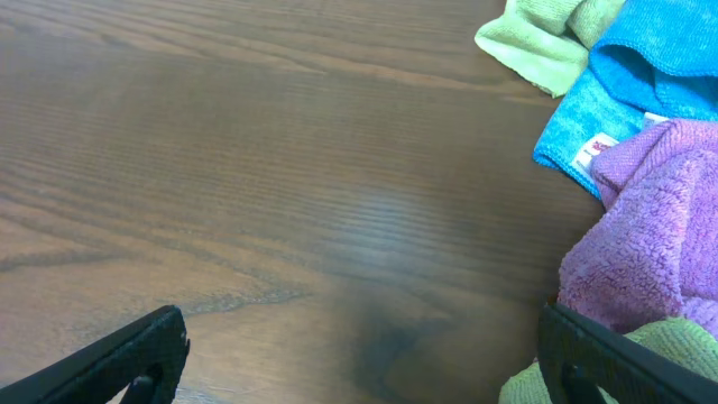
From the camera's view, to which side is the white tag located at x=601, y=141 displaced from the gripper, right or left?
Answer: Right
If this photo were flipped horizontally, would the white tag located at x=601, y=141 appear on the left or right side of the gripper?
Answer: Left
